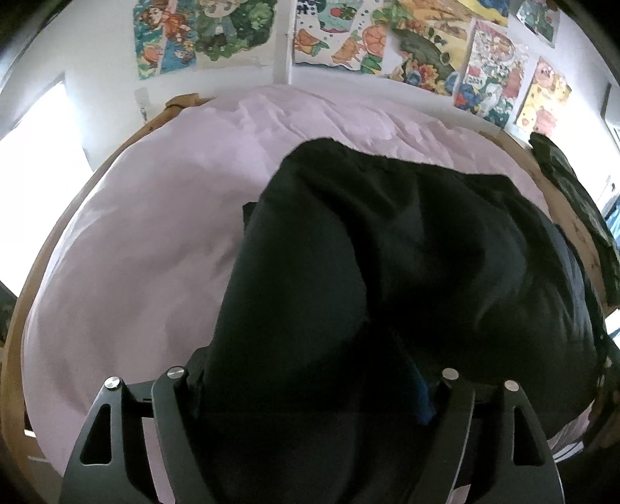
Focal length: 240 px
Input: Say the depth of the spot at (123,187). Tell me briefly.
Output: Its depth is about 9.8 inches.
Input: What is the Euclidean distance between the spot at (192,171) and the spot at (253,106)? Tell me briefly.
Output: Roughly 9.7 inches in a straight line.
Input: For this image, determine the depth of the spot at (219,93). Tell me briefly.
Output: I'd estimate 23.5 inches.
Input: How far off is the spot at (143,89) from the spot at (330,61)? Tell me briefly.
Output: ~26.1 inches
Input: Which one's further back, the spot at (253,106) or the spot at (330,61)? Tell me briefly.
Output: Looks like the spot at (330,61).
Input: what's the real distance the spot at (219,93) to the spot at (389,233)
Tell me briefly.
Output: Roughly 31.2 inches.
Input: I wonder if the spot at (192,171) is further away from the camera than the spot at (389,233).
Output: yes
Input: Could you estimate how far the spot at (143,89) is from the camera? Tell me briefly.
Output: I'd estimate 20.6 inches.
